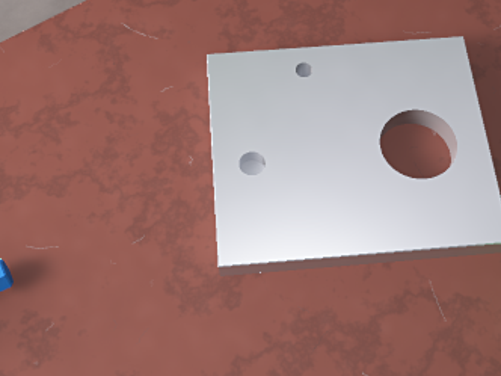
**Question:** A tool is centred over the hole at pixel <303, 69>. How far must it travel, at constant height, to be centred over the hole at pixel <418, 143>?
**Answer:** 7 cm

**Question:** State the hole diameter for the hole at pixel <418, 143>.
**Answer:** 4 cm

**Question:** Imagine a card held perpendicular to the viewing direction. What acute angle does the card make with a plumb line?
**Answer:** 66 degrees

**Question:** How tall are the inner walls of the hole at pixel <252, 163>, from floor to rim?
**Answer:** 1 cm

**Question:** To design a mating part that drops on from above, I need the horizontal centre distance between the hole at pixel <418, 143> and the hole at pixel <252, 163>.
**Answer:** 8 cm

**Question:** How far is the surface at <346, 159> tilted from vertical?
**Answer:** 90 degrees

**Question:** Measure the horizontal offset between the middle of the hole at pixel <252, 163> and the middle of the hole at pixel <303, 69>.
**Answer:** 6 cm

